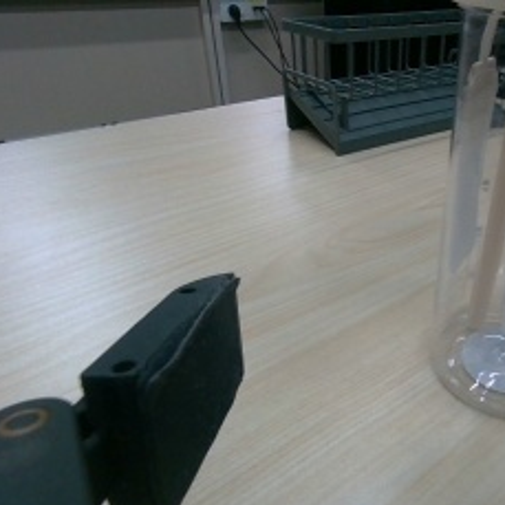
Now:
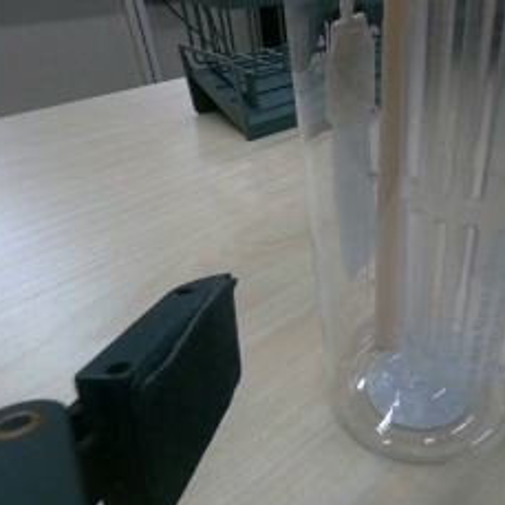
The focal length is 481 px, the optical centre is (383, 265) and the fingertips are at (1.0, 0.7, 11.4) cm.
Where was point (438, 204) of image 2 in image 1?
out of view
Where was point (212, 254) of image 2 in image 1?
[314, 249]
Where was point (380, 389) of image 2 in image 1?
[473, 361]
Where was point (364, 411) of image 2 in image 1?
[461, 376]
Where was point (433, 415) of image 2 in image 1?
out of view
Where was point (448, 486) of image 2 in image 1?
out of view
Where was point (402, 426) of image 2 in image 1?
[493, 391]
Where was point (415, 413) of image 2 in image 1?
[504, 381]
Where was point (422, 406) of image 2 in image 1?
out of view
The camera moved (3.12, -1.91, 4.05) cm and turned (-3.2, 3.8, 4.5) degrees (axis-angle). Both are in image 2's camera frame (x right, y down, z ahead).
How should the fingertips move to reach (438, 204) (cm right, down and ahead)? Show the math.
Match in image 1: out of view, so can't triangulate
Depth by eye ≈ 12.0 cm
Right of the camera = (x - centre x) * depth / focal length = (438 - 383) * 12.0 / 481 = 1.4 cm
Down from the camera = (y - centre y) * depth / focal length = (204 - 265) * 12.0 / 481 = -1.5 cm
From the fingertips = (right, down, depth) - fingertips = (1.4, -1.5, 12.0) - (1.0, 0.7, 11.4) = (0.4, -2.2, 0.6) cm
Would closing now pinch that exact spot? no
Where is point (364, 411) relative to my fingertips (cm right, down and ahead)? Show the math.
Match in image 1: (461, 376)
Lens distortion: small
Corrected for the turn = (461, 376) rotated by (3.2, -3.8, -4.5) degrees = (435, 342)
Parallax in x = 435 - 364 = 71 px
Pixels from centre = 435 - 383 = 52 px
Depth = (focal length * move right - pixels from centre * move ahead) / parallax = (481 * 3.12 - 52 * 4.05) / 71 = (1500.72 - 210.6) / 71 = 1290.12 / 71 = 18.2 cm
Right of the camera = (x - centre x) * depth / focal length = (364 - 383) * 18.2 / 481 = -0.7 cm
Down from the camera = (y - centre y) * depth / focal length = (411 - 265) * 18.2 / 481 = 5.5 cm
From the fingertips = (right, down, depth) - fingertips = (-0.7, 5.5, 18.2) - (1.0, 0.7, 11.4) = (-1.7, 4.8, 6.8) cm
Would closing now pinch that exact spot? no
